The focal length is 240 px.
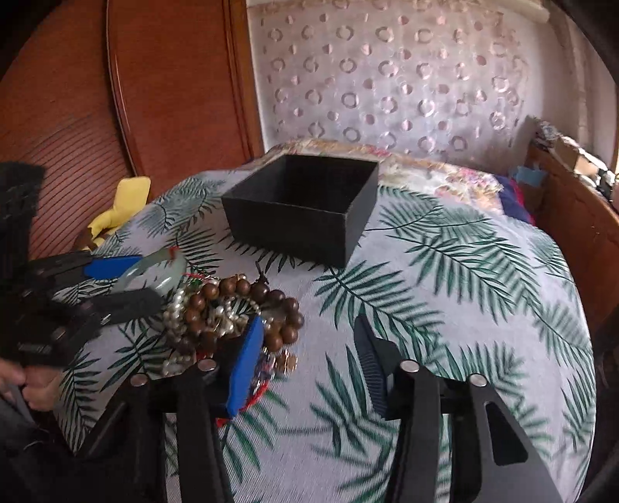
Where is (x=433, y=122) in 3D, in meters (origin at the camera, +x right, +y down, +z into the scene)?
(1.016, -1.120, 1.500)

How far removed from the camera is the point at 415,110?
150.2cm

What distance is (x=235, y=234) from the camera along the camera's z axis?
24.1 cm

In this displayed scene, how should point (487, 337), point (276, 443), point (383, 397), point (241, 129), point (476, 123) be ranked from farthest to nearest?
point (476, 123) > point (241, 129) > point (487, 337) > point (276, 443) > point (383, 397)

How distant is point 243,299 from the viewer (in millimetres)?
195

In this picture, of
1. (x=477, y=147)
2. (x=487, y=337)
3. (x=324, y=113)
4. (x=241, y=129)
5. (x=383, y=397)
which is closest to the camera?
(x=383, y=397)

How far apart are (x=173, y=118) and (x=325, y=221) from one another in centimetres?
104.1

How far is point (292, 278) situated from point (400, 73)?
200.6 cm

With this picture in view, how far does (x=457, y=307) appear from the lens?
0.166 m

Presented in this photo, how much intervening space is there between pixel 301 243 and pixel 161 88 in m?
1.036

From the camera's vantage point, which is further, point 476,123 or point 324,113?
point 324,113

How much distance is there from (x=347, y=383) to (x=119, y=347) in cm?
20.3

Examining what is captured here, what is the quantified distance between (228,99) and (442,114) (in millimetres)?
1584

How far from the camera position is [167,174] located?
0.865 m

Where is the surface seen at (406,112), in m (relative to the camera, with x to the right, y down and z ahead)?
(0.793, -1.208, 1.548)

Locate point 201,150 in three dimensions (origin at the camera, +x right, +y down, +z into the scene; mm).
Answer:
(-528, -545, 1005)

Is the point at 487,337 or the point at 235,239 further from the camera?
the point at 235,239

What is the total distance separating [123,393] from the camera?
54 mm

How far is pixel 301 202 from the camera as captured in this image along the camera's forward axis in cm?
30.8

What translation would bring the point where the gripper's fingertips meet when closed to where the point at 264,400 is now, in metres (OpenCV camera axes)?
(-0.029, 0.052, 0.002)

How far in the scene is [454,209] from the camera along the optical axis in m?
0.271

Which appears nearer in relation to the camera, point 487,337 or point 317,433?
point 317,433

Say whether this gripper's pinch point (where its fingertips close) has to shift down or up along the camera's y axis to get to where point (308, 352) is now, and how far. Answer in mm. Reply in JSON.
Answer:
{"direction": "down", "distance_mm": 26}

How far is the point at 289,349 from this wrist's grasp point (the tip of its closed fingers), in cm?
4.2

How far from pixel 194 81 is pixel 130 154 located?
0.478 meters

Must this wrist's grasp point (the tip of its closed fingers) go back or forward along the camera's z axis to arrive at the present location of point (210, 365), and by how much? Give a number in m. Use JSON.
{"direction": "back", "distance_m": 0.053}

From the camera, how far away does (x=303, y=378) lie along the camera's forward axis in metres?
0.142
